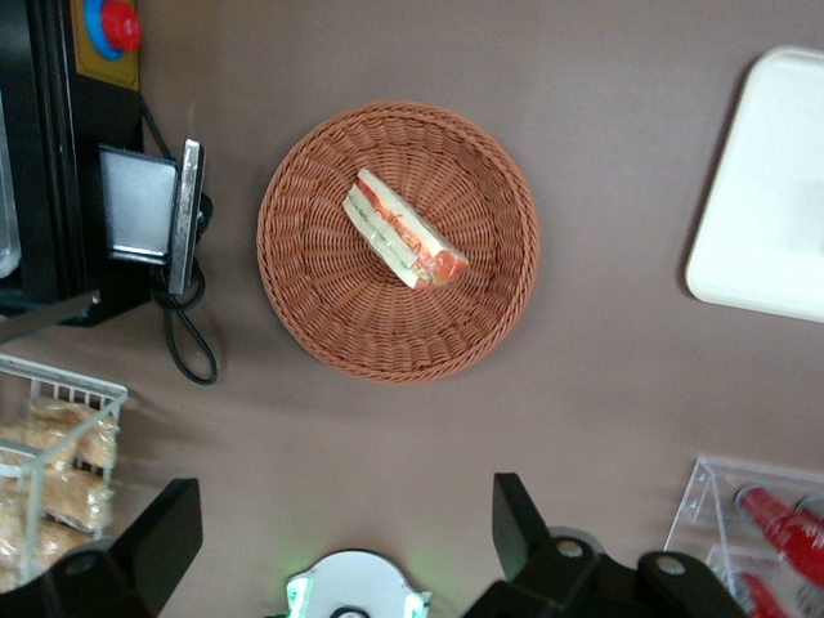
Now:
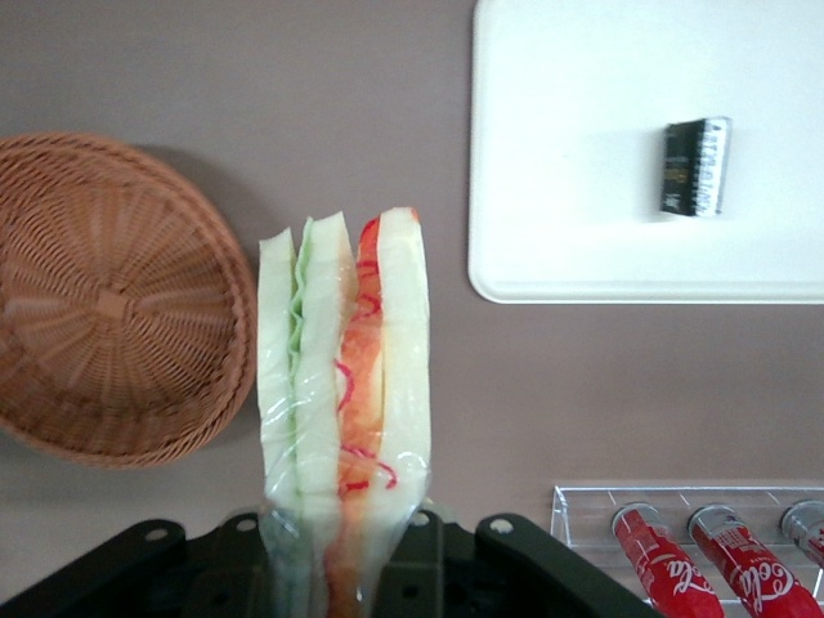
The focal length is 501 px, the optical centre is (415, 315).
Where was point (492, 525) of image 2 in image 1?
on the gripper
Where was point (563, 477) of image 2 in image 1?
[705, 451]
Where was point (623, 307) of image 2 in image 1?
[791, 321]
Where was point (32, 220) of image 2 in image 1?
[356, 168]
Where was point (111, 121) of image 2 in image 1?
[438, 102]
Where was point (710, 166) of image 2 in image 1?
out of view
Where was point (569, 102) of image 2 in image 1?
[797, 155]
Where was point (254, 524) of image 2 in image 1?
on the gripper
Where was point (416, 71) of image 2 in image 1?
[687, 110]
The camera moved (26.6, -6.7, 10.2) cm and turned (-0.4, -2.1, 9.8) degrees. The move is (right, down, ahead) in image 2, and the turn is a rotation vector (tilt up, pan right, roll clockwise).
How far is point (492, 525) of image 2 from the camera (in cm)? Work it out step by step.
Same point in image 1: it moves with the camera, so can't triangulate
Depth by eye ≈ 10.6 cm
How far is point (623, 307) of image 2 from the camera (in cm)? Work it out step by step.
Same point in image 1: (791, 321)
Lens distortion: small
Corrected for the turn = (791, 321) rotated by (0.4, 2.1, -9.8) degrees = (816, 250)
Disparity in x = 816 - 623 = 193 px
Pixels from centre = 816 - 415 = 401 px
Depth = (focal length × move right - pixels from centre × move ahead) / disparity = (501 × 26.6 - 401 × 10.2) / 193 = (13326.6 - 4090.2) / 193 = 9236.4 / 193 = 47.9 cm
